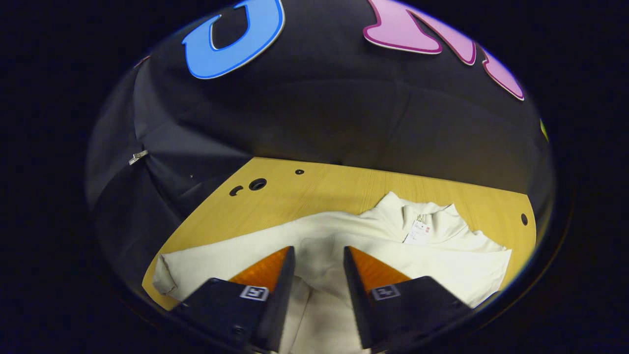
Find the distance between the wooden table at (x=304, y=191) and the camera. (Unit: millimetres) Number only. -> 358
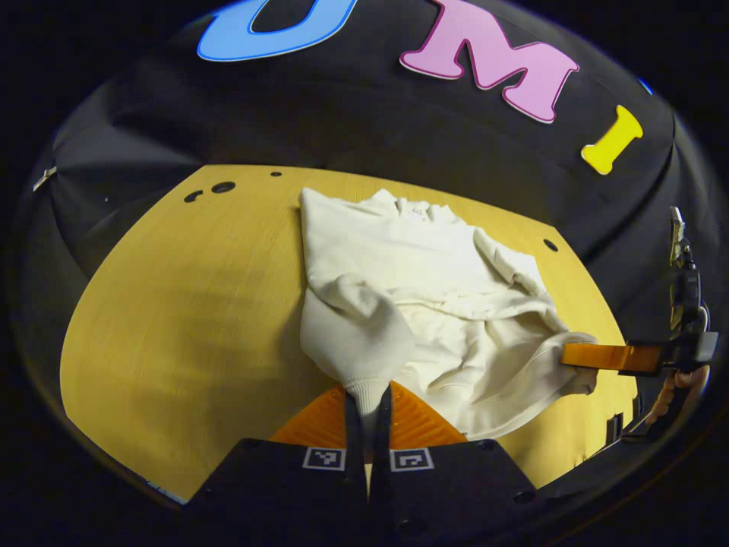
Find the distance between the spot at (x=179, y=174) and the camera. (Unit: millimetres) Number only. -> 439
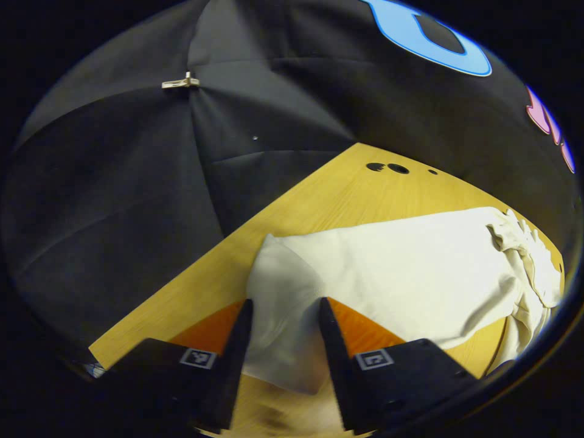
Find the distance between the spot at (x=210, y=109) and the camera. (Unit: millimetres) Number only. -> 386
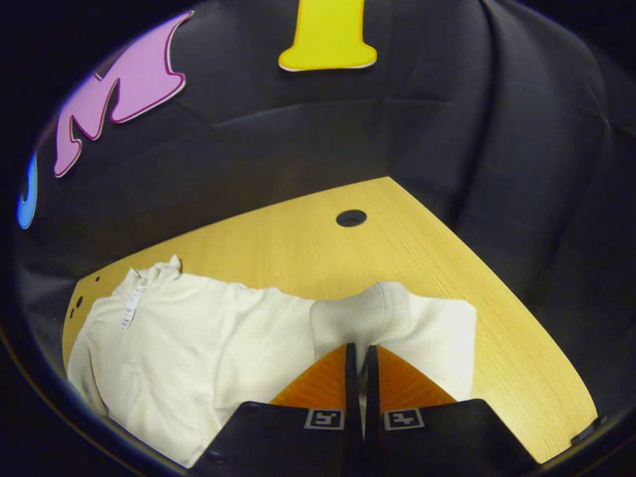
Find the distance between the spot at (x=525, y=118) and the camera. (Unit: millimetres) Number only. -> 233
